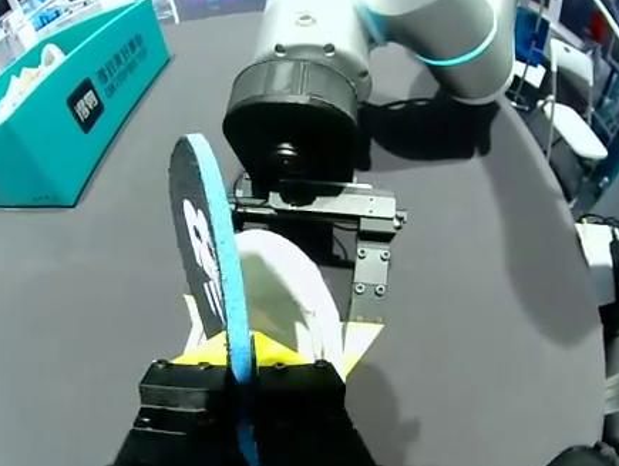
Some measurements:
farther-by the spot at pixel (x=194, y=49) vs the spot at pixel (x=283, y=264):
38 cm
range delta the spot at pixel (x=224, y=3) minus the spot at pixel (x=329, y=378):
309 cm
the spot at pixel (x=141, y=331) camera distance:
21 cm
farther from lens, the spot at pixel (x=467, y=150) or the spot at pixel (x=86, y=423):
The spot at pixel (x=467, y=150)
